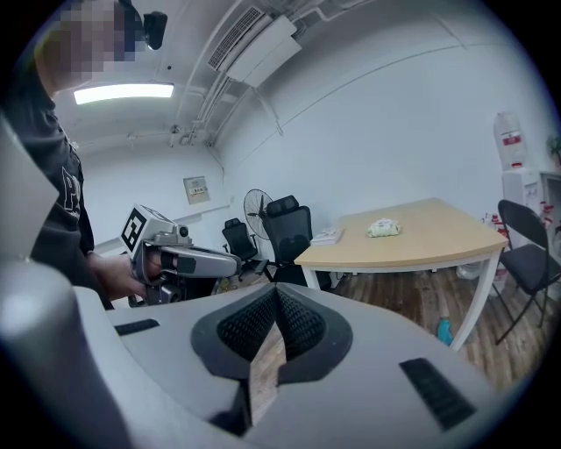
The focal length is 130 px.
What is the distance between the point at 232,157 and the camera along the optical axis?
2.542m

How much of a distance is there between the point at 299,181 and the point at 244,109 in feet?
5.888

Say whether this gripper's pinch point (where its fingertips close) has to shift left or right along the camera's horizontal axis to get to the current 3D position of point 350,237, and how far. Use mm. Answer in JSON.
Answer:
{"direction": "right", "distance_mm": 471}

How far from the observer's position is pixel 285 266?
1.377 metres

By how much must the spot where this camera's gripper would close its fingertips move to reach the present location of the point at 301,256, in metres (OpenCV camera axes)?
(0.148, 0.167, 0.663)

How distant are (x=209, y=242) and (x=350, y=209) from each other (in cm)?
259.5

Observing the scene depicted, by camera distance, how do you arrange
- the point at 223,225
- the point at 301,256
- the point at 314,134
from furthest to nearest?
1. the point at 223,225
2. the point at 314,134
3. the point at 301,256

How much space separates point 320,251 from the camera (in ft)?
2.461

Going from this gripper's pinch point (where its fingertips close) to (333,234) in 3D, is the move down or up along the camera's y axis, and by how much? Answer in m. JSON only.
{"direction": "down", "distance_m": 0.046}

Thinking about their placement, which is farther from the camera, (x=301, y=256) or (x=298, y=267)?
(x=298, y=267)

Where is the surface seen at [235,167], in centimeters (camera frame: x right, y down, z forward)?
(-89.0, -107.4, 256.2)

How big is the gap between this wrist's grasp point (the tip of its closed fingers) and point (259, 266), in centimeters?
110.9

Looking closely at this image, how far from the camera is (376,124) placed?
0.958m

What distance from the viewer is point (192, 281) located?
0.552 feet

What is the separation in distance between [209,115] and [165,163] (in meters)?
1.288

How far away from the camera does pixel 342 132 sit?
120.3 centimetres

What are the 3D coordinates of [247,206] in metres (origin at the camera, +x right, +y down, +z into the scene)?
(-0.490, -0.212, 2.062)

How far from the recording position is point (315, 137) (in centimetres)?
141.3

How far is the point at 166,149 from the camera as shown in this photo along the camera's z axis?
206.4cm

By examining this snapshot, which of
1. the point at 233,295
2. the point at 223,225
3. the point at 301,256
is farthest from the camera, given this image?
the point at 223,225

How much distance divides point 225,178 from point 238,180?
52.1 centimetres

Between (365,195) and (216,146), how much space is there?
129.56 inches

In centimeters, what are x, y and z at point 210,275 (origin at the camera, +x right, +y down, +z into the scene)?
(-8.3, 6.9, 14.5)

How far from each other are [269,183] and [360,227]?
1.555 m

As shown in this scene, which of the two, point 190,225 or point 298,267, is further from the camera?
point 190,225

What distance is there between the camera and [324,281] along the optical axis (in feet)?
2.948
